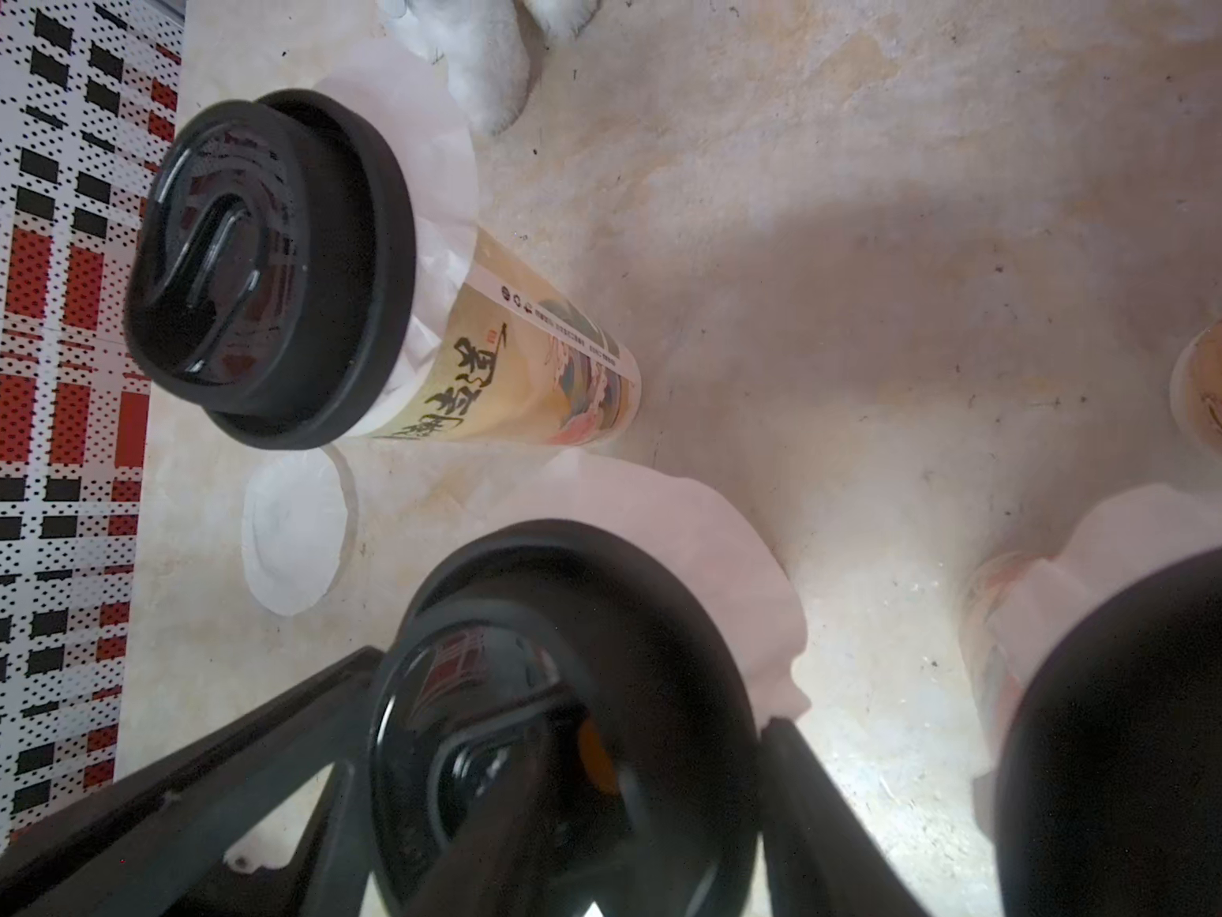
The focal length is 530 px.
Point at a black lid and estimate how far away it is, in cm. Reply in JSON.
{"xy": [268, 304], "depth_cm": 12.3}
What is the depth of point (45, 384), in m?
0.460
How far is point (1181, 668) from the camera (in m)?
0.067
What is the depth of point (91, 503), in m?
0.488
